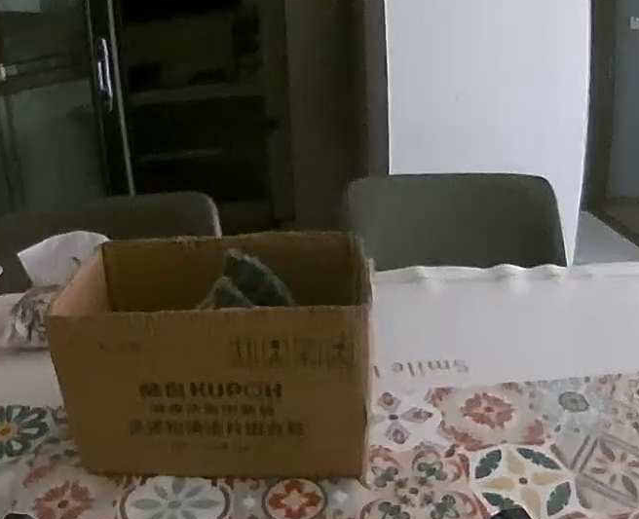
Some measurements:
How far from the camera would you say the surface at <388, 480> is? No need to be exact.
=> About 45cm.
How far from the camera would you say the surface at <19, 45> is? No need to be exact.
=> About 154cm.
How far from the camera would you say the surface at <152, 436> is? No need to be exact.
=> About 43cm.
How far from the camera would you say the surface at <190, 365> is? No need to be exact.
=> About 41cm.
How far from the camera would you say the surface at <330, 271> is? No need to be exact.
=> About 53cm.
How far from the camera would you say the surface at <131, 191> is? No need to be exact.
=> About 172cm.
